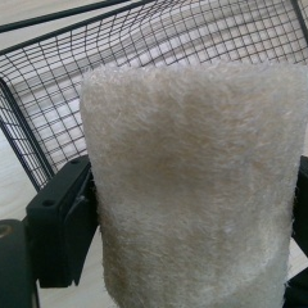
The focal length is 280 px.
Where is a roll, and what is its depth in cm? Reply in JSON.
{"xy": [195, 186], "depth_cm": 6.8}
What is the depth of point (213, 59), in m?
0.327
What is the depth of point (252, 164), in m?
0.067
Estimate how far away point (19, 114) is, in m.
0.265
